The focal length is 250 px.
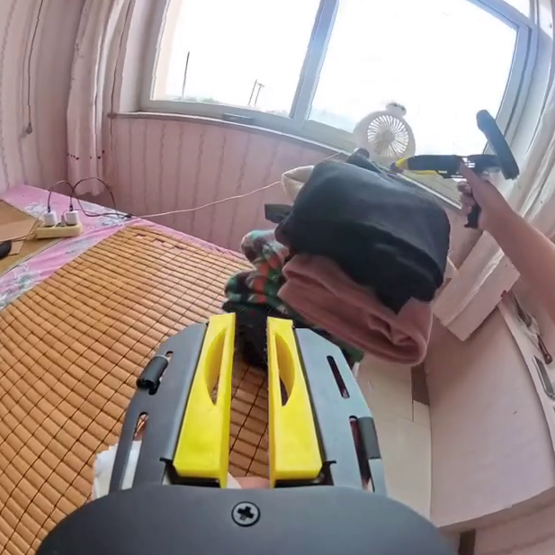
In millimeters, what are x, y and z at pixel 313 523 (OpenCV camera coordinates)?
(9, 52, 37)

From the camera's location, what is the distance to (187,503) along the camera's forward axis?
3.8 cm

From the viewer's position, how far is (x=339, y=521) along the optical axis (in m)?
0.037

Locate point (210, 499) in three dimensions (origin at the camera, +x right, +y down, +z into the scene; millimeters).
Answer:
(-14, 48, 40)

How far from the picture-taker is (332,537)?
34mm

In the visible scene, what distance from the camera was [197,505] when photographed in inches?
1.50

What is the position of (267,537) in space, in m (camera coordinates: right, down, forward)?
(-0.001, 0.052, 0.034)

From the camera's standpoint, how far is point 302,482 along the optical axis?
0.175 feet

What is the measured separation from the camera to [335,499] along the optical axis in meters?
0.042

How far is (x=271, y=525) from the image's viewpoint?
36mm

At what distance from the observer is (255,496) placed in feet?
0.139

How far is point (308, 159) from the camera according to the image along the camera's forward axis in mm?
1179
